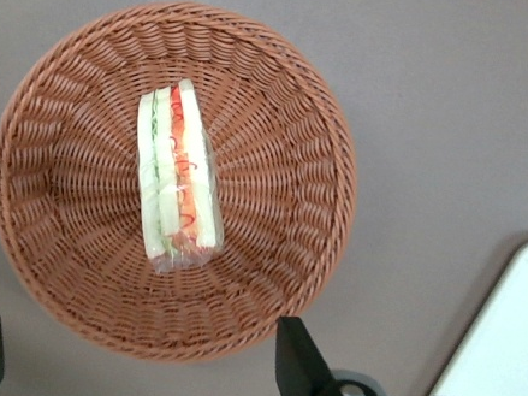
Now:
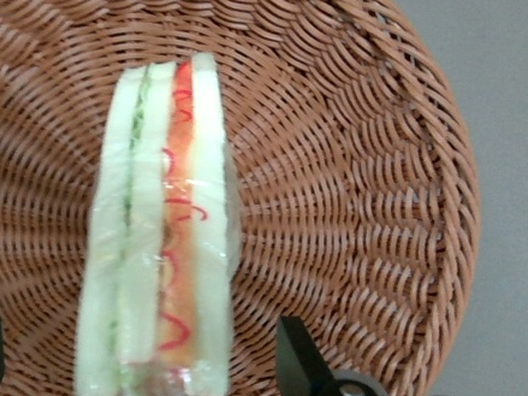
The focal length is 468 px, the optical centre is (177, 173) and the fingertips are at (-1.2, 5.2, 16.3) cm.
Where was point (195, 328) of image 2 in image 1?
[197, 217]
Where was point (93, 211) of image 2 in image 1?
[139, 173]
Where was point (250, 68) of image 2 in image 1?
[214, 82]
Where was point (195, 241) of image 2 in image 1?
[192, 178]
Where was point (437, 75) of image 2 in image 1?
[314, 73]
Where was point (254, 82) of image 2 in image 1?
[218, 90]
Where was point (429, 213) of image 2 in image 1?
[327, 151]
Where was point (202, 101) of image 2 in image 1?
[187, 107]
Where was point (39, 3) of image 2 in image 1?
[88, 66]
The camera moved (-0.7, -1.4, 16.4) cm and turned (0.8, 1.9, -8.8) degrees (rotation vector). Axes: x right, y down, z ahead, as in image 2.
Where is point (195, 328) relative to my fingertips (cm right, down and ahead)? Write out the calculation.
Match in image 1: (197, 217)
Lens distortion: small
With the camera's turn undone = (197, 217) rotated by (-0.8, -1.9, 8.8) degrees = (174, 225)
Shift in y = 225 - 328 = -103 px
Pixels from centre = 225 - 173 = 52 px
Depth = (focal length × move down - pixels from centre × move ahead) / shift = (468 × (-1.4) - 52 × 16.4) / (-103) = (-655.2 - 852.8) / (-103) = -1508 / (-103) = 14.6 cm
Right of the camera = (x - centre x) × depth / focal length = (195 - 177) × 14.6 / 468 = 0.6 cm
Down from the camera = (y - centre y) × depth / focal length = (328 - 173) × 14.6 / 468 = 4.8 cm
Offset = (right, down, depth) - fingertips = (0.6, 4.8, 14.6) - (-1.2, 5.2, 16.3) = (1.8, -0.4, -1.7) cm
Between the fingers? yes
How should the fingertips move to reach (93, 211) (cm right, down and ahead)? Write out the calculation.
Match in image 1: (139, 173)
Lens distortion: small
With the camera's turn undone = (139, 173) rotated by (-0.8, -1.9, 8.8) degrees = (123, 172)
Shift in y = 172 - 211 = -39 px
Pixels from centre = 172 - 173 = -1 px
Depth = (focal length × move down - pixels from centre × move ahead) / shift = (468 × (-1.4) - (-1) × 16.4) / (-39) = (-655.2 - (-16.4)) / (-39) = -638.8 / (-39) = 16.4 cm
Right of the camera = (x - centre x) × depth / focal length = (93 - 177) × 16.4 / 468 = -2.9 cm
Down from the camera = (y - centre y) × depth / focal length = (211 - 173) × 16.4 / 468 = 1.3 cm
Offset = (right, down, depth) - fingertips = (-2.9, 1.3, 16.4) - (-1.2, 5.2, 16.3) = (-1.7, -3.9, 0.1) cm
Between the fingers? no
